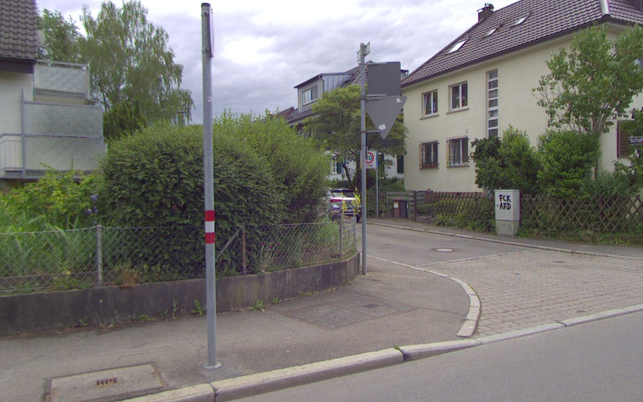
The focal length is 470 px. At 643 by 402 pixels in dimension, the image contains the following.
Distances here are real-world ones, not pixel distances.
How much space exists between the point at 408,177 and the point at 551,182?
12.8m

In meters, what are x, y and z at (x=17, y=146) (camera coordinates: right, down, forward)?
(-8.64, -1.50, 13.19)

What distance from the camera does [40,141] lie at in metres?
12.6

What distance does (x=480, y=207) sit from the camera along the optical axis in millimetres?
17096

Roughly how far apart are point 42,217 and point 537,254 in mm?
10597

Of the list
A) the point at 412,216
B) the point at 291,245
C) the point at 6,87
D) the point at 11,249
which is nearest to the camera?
the point at 11,249

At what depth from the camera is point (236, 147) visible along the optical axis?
20.6 ft

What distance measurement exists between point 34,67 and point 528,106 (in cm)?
1890

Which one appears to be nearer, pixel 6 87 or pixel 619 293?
pixel 619 293

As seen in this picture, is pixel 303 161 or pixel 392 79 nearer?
pixel 303 161

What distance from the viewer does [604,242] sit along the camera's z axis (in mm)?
13043

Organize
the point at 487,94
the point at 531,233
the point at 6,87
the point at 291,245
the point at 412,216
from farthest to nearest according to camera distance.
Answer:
the point at 487,94 → the point at 412,216 → the point at 531,233 → the point at 6,87 → the point at 291,245

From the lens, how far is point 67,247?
5295mm

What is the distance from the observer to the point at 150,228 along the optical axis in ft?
18.0

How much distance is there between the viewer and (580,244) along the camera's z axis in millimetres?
12688

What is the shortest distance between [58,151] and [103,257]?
899cm

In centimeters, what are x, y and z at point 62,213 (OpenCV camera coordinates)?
(-307, 14, 552)

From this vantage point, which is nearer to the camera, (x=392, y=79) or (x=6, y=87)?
(x=392, y=79)

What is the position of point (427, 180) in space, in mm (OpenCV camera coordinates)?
(5807, -1080, 25892)

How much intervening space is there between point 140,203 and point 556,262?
912 centimetres

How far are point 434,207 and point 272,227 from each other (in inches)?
548

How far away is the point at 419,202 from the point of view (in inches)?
831

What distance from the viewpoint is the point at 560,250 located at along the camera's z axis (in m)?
12.3
